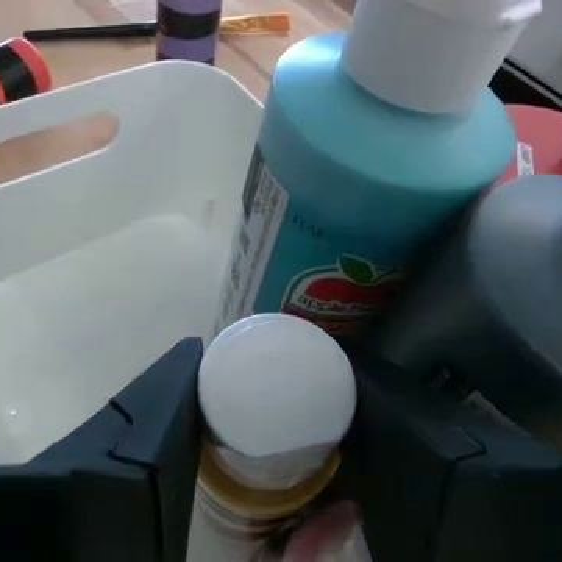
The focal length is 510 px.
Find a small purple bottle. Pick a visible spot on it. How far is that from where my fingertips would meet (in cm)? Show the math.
Where the fingertips would meet: at (277, 362), depth ~ 10.9 cm
Small purple bottle: at (184, 46), depth ~ 26.5 cm
Forward = object depth - fingertip depth = 26.5 - 10.9 = 15.6 cm
Right of the fingertips ~ -3.3 cm
Down from the fingertips ~ -13.9 cm
Straight-line distance = sqrt(forward**2 + right**2 + down**2) = sqrt(15.6**2 + (-3.3)**2 + (-13.9)**2) = 21.2 cm
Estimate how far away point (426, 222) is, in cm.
9.0
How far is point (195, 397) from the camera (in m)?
0.089
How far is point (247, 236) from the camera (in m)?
0.120
